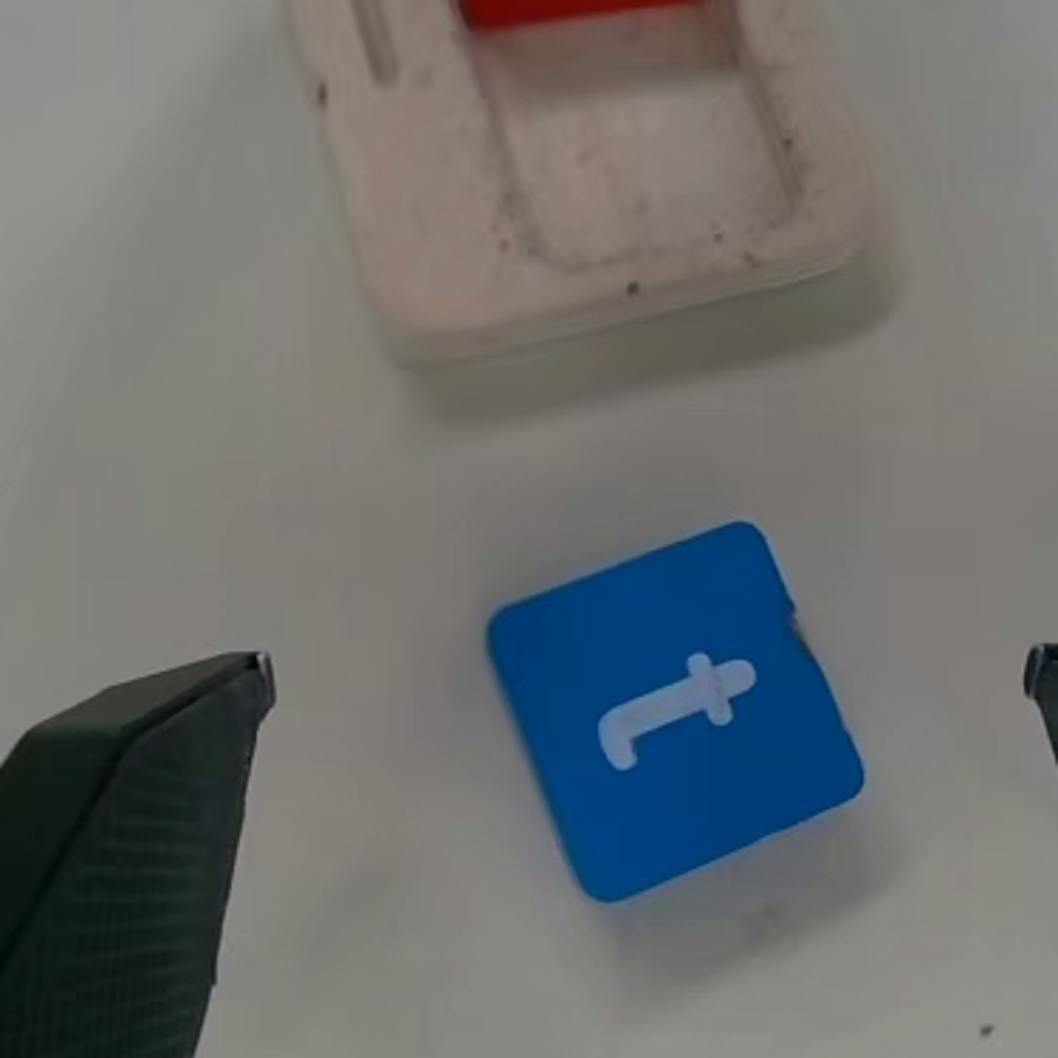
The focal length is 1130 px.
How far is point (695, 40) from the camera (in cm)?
15.5
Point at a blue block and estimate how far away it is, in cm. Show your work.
Pixel: (678, 715)
Endpoints: (611, 568), (732, 851)
Span in pixels = sqrt((732 - 611)^2 + (851 - 568)^2) = 308 px
True span: about 3.5 cm
Depth = focal length * true span / span in pixels = 1130 * 3.5 / 308 = 12.8 cm
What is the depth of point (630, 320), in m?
0.148
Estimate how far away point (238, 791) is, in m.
0.098
